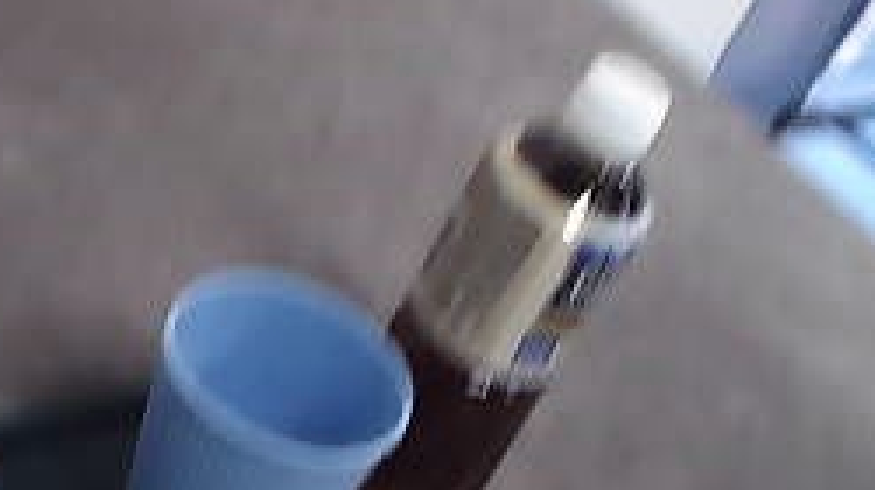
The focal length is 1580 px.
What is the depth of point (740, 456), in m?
0.788
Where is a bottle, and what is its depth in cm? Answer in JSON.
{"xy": [554, 211], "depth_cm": 52.0}
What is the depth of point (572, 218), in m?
0.521
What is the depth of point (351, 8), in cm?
95.5
